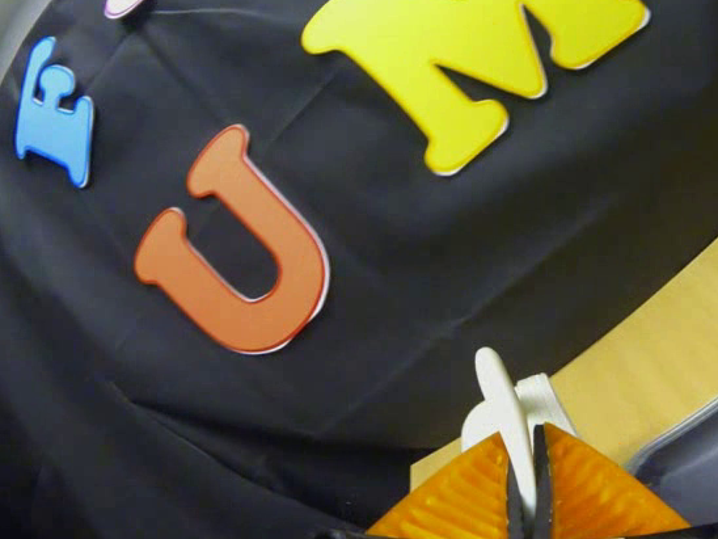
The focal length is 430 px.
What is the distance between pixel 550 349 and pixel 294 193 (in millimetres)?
435

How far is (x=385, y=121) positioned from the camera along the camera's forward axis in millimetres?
475

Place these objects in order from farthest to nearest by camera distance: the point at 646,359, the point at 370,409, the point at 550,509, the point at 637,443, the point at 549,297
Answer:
the point at 370,409, the point at 549,297, the point at 646,359, the point at 637,443, the point at 550,509

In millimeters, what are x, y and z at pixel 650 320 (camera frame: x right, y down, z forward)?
(377, 84, 452)

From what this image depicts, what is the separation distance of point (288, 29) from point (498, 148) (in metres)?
0.33

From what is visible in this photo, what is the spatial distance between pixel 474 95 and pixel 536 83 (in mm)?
74

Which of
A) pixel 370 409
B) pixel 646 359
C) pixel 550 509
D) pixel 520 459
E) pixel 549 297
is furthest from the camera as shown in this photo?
pixel 370 409

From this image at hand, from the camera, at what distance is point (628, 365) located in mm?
437

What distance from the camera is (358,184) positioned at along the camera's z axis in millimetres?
517

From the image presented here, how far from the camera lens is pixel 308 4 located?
0.44 meters

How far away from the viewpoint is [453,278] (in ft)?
1.76

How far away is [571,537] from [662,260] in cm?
54.7

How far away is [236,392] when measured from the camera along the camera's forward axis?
682 millimetres

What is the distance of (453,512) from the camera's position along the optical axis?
0.275 feet

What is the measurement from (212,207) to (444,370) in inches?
16.91

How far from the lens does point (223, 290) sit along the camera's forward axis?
0.62m

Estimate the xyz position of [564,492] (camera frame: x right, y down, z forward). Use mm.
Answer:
(45, 65, 83)

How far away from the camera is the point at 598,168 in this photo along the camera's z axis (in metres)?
0.43

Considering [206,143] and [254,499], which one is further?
[254,499]

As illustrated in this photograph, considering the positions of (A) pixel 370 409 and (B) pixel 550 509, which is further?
(A) pixel 370 409

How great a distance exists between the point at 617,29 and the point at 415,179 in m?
0.33

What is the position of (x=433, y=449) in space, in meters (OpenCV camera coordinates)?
(0.104, 0.359, 0.677)

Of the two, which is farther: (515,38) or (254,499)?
(254,499)
